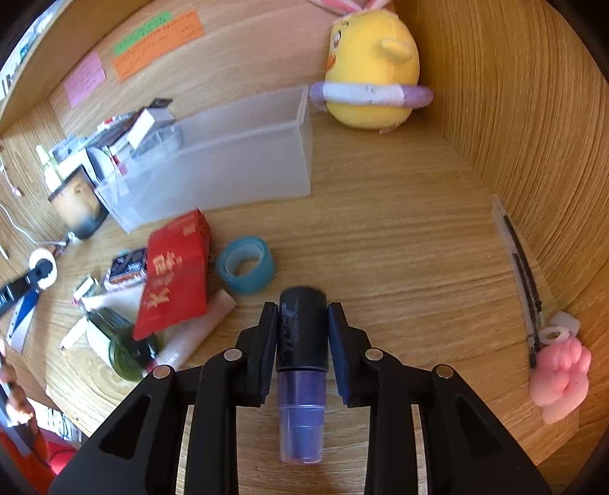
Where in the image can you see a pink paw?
(560, 377)

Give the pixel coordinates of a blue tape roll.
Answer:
(247, 265)

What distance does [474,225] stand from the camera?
5.86 inches

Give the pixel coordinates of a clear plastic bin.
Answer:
[212,175]

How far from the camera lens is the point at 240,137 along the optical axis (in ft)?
0.536

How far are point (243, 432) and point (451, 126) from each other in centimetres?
34.9

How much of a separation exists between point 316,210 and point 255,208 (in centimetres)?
5.9

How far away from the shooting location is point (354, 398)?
63mm

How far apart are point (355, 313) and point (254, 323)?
0.062 meters

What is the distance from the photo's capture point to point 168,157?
0.580 ft

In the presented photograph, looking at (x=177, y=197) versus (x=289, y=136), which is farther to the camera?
(x=177, y=197)

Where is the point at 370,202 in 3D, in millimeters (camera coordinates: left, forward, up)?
(-60, 189, 42)

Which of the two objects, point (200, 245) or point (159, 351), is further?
point (200, 245)

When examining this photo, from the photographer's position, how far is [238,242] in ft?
0.546

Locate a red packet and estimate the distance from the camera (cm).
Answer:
[174, 274], 14.6 cm

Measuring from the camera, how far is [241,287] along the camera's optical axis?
149 millimetres

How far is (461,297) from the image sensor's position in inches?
4.66

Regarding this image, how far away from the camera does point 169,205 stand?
0.746 ft

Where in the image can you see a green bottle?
[121, 343]

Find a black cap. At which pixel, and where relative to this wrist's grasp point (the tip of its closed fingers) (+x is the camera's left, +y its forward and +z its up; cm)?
[302,335], offset (0.0, -2.8, -0.1)

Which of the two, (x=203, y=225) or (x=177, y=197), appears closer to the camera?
(x=203, y=225)

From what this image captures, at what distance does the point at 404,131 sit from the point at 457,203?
0.157 m

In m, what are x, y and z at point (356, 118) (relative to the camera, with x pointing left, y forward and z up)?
(-0.068, 0.246, 0.162)
